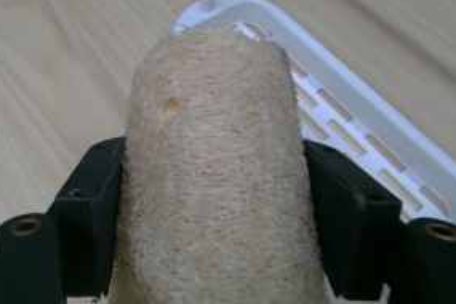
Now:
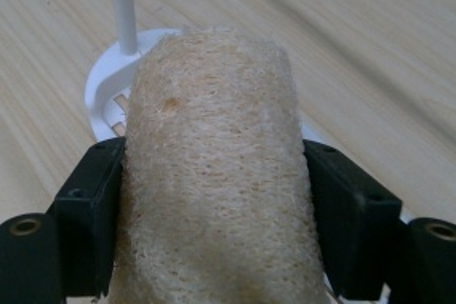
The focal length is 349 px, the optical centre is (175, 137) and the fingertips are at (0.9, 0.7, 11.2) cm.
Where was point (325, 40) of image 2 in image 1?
[368, 15]
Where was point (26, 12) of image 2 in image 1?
out of view
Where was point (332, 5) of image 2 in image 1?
out of view
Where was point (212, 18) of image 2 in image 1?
out of view
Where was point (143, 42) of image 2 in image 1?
[218, 3]
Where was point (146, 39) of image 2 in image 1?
[221, 1]
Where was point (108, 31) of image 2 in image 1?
out of view
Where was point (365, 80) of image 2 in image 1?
[403, 48]
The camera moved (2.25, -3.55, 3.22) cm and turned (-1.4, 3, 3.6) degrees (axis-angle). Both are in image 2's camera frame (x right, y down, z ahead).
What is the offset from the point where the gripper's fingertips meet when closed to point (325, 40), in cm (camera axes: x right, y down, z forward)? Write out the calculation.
Same point in image 1: (368, 15)
Lens distortion: small
Corrected for the turn = (368, 15) rotated by (1.4, -3, -3.6) degrees = (338, -2)
Shift in y = -2 − 40 = -42 px
Pixels from centre = -2 − 137 = -139 px
Depth = (focal length × move down − pixels from centre × move ahead) ÷ shift = (349 × (-3.55) − (-139) × 3.22) ÷ (-42) = (-1238.95 − (-447.58)) ÷ (-42) = -791.37 ÷ (-42) = 18.8 cm
Right of the camera = (x − centre x) × depth ÷ focal length = (325 − 175) × 18.8 ÷ 349 = 8.1 cm
Down from the camera = (y − centre y) × depth ÷ focal length = (40 − 137) × 18.8 ÷ 349 = -5.2 cm
From the fingertips = (right, down, depth) − fingertips = (8.1, -5.2, 18.8) − (0.9, 0.7, 11.2) = (7.2, -5.9, 7.6) cm
Between the fingers? no
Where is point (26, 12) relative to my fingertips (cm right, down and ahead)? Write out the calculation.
Same point in image 1: out of view, so can't triangulate
Depth ≈ 17.9 cm
Right of the camera = (x − centre x) × depth ÷ focal length = (26 − 175) × 17.9 ÷ 349 = -7.6 cm
Down from the camera = (y − centre y) × depth ÷ focal length = (12 − 137) × 17.9 ÷ 349 = -6.4 cm
From the fingertips = (right, down, depth) − fingertips = (-7.6, -6.4, 17.9) − (0.9, 0.7, 11.2) = (-8.5, -7.1, 6.7) cm
Between the fingers? no
